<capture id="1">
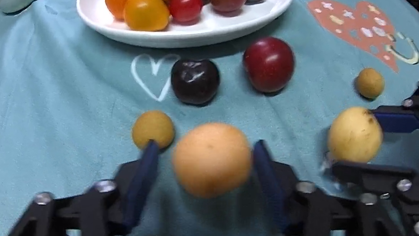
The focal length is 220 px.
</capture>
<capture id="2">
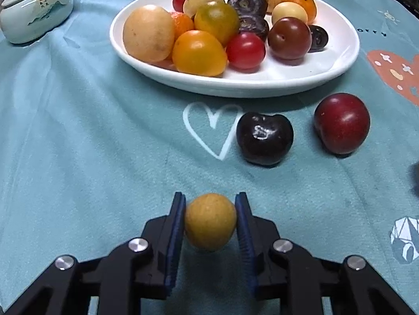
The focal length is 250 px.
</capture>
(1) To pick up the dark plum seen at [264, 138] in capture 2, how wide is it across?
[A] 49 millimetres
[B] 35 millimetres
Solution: B
